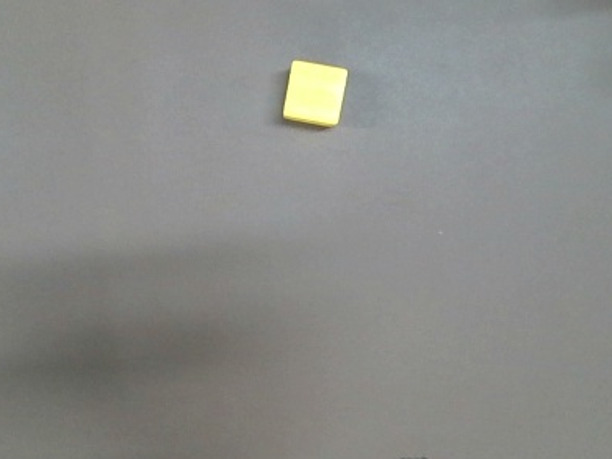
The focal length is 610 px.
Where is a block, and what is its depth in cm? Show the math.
Location: (313, 93)
Edges: (308, 126), (320, 63)
Size in pixels = √((320 - 308)² + (126 - 63)²) = 64 px
Actual size ≈ 5.5 cm
Depth = focal length × actual size / size in pixels = 610 × 5.5 / 64 = 52.4 cm
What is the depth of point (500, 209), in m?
0.58
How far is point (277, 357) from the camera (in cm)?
61.9
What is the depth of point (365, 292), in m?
0.60
